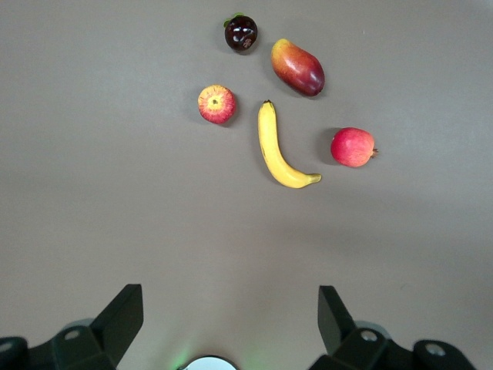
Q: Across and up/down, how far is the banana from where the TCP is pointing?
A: Right by 9.9 centimetres / up by 4.2 centimetres.
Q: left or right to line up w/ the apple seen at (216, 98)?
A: Left.
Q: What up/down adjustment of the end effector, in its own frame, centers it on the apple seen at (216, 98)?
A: Up by 19.3 centimetres.
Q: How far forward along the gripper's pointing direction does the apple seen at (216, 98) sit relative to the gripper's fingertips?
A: 40.1 centimetres.
